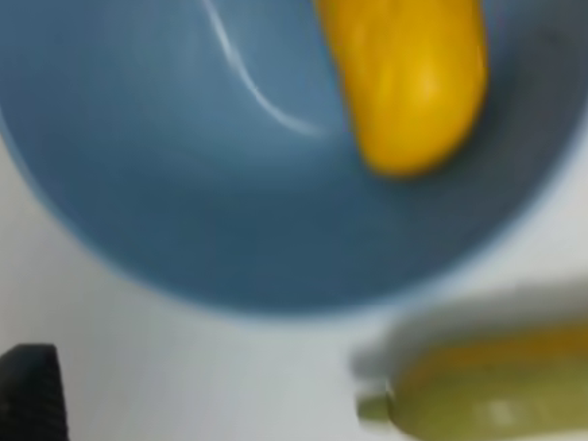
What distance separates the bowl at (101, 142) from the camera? 12.1 inches
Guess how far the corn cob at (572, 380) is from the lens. 12.0 inches
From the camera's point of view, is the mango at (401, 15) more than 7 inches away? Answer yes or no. yes
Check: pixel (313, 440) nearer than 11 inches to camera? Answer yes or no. no
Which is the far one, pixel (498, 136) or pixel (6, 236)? pixel (6, 236)
